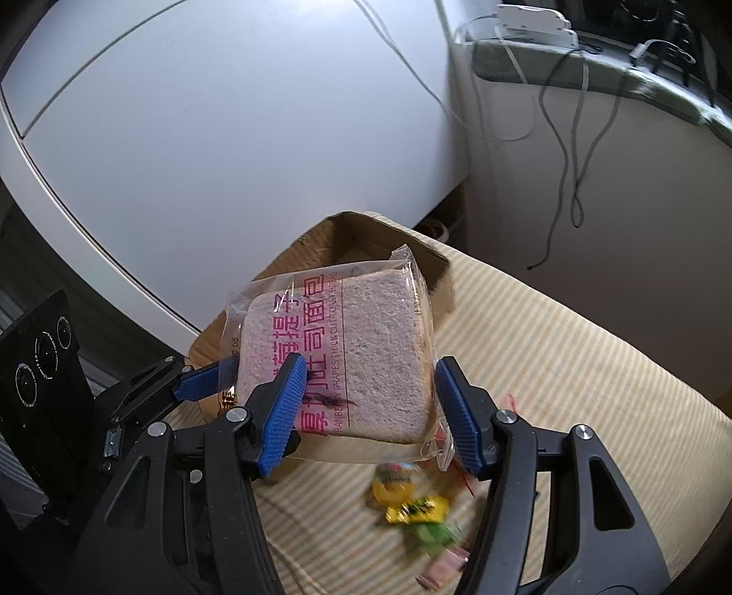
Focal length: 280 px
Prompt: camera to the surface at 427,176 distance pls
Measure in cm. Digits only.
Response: 50.8

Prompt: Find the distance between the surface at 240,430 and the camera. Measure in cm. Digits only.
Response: 6.7

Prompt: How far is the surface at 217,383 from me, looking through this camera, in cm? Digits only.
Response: 14.8

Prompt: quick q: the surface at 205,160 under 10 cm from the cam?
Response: no

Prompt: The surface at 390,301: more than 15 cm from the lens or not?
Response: no

